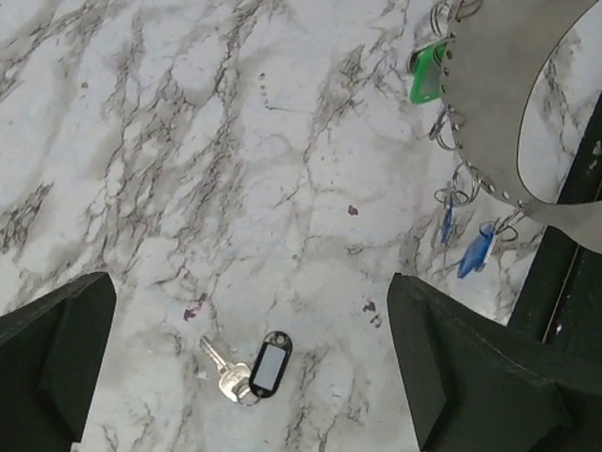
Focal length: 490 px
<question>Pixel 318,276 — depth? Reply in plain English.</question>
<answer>Roughly 37.9 centimeters from the viewpoint.</answer>
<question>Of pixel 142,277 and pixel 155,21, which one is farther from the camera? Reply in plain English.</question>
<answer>Pixel 155,21 is the farther one.</answer>
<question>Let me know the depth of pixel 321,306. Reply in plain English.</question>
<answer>Around 37.0 centimeters.</answer>
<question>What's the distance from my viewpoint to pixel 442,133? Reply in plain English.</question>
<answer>42.8 centimeters, roughly.</answer>
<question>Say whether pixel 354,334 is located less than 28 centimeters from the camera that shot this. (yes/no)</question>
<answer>No.</answer>
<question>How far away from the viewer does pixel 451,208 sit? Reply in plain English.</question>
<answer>40.1 centimeters or so.</answer>
